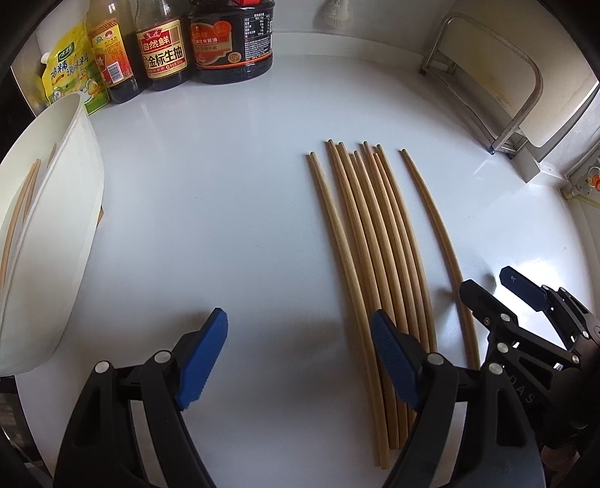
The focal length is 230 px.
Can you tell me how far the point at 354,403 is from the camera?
11.2cm

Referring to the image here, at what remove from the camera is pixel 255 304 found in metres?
0.129

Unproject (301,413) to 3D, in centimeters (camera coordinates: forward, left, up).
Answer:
(10.8, -0.1, -9.3)

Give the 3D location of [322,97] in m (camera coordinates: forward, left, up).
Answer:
(0.209, -0.025, 0.167)

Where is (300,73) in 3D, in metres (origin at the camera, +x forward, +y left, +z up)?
(0.230, -0.002, 0.229)

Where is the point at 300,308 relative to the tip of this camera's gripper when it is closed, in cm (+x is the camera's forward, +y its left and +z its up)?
(0.0, -0.1, 0.2)

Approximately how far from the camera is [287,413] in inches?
4.25

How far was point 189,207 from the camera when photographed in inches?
5.82

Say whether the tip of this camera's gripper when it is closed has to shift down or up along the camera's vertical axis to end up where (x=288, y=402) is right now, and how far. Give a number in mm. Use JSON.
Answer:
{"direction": "down", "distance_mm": 51}

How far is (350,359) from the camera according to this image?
0.401 ft

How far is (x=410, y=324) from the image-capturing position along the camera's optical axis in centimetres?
12.9

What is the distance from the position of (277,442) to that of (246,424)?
0.022 m

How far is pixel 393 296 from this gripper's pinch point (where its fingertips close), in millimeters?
60

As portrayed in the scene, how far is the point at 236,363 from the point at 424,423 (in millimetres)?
102

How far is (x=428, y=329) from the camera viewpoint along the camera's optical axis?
12.8cm

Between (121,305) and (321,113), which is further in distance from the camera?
(321,113)

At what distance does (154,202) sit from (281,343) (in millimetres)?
136

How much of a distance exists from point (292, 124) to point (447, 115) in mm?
239

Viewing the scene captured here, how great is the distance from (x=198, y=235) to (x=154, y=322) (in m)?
0.064

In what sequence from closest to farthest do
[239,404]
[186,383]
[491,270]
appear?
[186,383]
[239,404]
[491,270]

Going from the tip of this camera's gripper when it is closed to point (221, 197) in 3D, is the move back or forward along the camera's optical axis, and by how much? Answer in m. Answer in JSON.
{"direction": "forward", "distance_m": 0.022}

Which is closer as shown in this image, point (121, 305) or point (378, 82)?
point (121, 305)

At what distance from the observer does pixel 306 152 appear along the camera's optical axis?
0.570 ft

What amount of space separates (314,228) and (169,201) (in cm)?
10.8

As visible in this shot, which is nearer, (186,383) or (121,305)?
(186,383)

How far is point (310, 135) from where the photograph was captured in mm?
182

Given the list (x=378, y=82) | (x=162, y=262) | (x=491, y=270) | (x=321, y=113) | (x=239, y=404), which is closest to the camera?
(x=239, y=404)
